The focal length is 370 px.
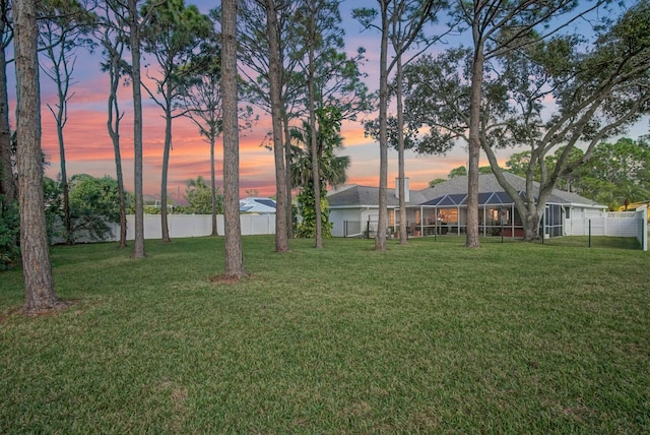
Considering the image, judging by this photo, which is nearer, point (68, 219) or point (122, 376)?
point (122, 376)

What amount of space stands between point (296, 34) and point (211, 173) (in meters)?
10.8

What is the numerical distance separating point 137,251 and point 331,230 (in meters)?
13.9

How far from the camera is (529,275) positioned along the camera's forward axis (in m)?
7.22

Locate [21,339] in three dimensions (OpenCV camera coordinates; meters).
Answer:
(-3.21, 1.30, 3.89)

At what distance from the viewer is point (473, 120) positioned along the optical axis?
13.4 meters

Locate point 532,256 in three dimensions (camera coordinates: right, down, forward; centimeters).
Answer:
(585, 110, 1035)

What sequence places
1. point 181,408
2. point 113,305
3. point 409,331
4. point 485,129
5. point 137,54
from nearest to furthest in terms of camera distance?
point 181,408 < point 409,331 < point 113,305 < point 137,54 < point 485,129

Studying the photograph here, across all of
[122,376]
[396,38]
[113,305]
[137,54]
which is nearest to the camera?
[122,376]

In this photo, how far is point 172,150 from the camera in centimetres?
1823

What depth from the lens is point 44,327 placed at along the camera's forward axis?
4.30 meters

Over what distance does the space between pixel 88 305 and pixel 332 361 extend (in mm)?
4034

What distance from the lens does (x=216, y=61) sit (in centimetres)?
1780

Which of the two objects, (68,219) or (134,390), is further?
(68,219)

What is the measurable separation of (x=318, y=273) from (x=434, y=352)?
15.0ft

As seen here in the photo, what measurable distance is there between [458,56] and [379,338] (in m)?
16.6

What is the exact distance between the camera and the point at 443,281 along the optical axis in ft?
22.2

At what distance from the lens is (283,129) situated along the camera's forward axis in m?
20.0

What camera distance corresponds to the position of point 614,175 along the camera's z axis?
38781 mm

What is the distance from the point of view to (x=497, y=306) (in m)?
4.93

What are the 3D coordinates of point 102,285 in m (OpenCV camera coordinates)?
(-4.13, 1.25, 6.81)

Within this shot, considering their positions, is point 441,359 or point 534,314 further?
point 534,314

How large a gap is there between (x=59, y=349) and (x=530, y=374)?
4.30 metres
